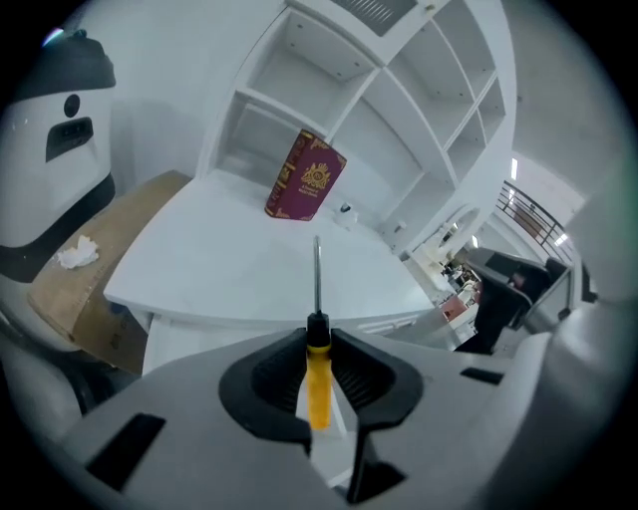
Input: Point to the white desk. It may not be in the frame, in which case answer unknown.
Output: (x=239, y=263)
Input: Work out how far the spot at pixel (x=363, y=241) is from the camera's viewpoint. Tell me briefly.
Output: 0.675 m from the camera.
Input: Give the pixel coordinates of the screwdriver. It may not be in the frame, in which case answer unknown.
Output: (x=318, y=383)
